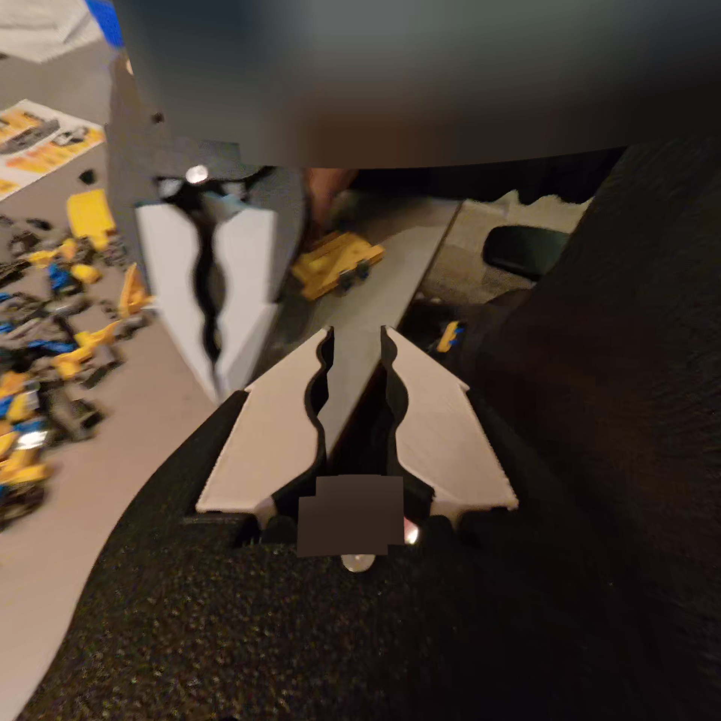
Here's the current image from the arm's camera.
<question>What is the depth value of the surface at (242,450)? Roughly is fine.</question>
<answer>about 0.07 meters</answer>
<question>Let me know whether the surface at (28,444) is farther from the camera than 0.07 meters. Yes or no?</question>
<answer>yes</answer>
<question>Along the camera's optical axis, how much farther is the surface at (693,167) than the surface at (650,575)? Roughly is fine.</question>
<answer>about 0.03 meters</answer>
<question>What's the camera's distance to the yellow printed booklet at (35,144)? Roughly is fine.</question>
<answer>about 0.29 meters</answer>
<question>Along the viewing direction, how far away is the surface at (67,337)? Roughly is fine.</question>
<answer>about 0.18 meters</answer>
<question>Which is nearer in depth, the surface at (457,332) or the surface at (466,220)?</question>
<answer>the surface at (457,332)</answer>
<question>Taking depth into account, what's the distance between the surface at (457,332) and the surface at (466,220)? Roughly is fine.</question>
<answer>about 1.30 meters</answer>
